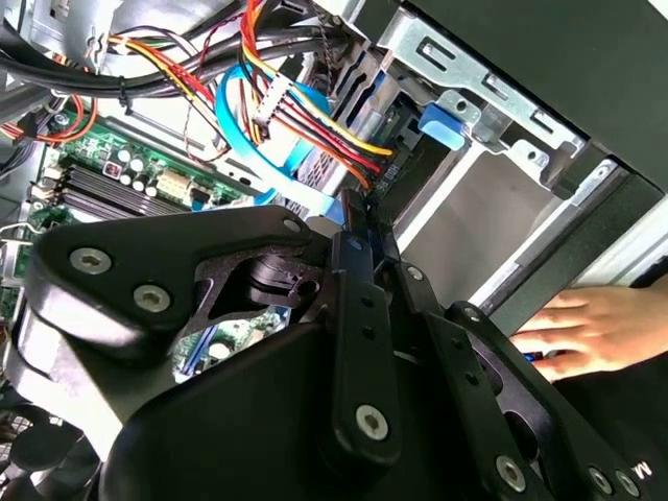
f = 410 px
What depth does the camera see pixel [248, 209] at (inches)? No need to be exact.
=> roughly 4 in
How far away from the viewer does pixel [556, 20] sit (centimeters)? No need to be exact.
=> roughly 12 cm
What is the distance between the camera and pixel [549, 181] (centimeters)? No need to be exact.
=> roughly 15 cm
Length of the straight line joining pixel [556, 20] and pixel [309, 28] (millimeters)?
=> roughly 123 mm
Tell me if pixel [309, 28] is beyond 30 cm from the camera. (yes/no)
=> no
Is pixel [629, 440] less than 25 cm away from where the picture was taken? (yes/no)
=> no
